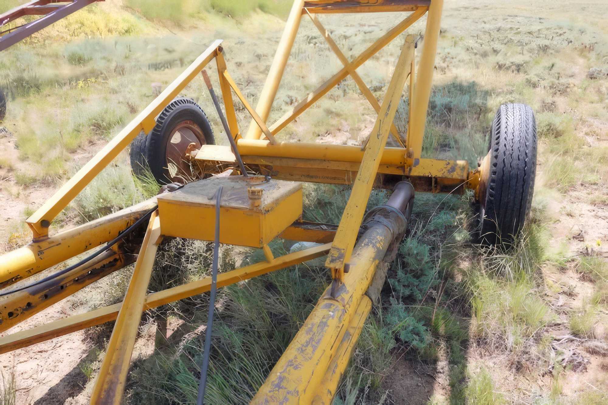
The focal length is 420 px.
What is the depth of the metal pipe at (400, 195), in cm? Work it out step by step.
Edge pixels: (409, 182), (396, 208)
Actual size ≈ 20.9 cm
Apparent size = √((409 − 396)² + (208 − 182)²) = 29 px
Depth = focal length × actual size / apparent size = 420 × 20.9 / 29 = 302.7 cm
